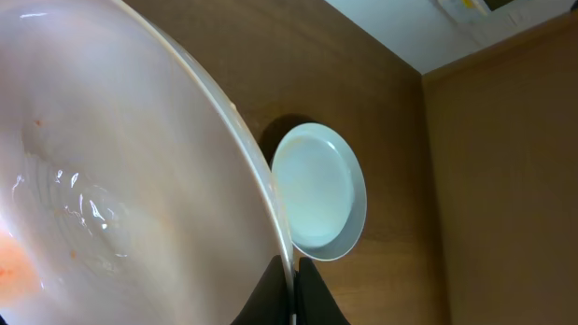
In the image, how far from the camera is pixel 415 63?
2.401 feet

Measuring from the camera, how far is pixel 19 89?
4.48 inches

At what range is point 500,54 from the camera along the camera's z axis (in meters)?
0.63

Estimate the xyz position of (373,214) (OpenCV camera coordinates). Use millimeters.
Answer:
(143, 88, 515)

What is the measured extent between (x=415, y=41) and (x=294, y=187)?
0.48 meters

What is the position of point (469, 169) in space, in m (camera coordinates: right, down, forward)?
(0.385, 0.015, 0.642)

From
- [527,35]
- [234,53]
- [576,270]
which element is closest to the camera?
[234,53]

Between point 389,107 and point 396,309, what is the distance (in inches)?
15.15

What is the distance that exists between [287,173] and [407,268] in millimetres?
322

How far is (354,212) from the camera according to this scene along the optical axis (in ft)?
1.53

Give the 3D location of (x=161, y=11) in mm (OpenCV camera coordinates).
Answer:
(-142, -167, 333)

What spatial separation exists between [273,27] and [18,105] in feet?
1.27

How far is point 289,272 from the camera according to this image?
0.268 ft

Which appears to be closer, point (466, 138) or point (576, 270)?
point (576, 270)

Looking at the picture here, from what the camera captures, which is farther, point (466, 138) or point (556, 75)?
point (466, 138)

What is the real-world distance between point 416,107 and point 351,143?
308 mm

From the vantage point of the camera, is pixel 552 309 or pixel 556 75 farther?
pixel 556 75

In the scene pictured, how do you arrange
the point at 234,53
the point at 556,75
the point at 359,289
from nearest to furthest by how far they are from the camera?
1. the point at 234,53
2. the point at 359,289
3. the point at 556,75

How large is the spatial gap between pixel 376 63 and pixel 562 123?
0.35 m

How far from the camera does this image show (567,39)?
548 millimetres

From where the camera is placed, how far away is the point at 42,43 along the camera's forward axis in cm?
10.4

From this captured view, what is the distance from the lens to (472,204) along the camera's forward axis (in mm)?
624

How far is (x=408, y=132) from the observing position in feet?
2.20
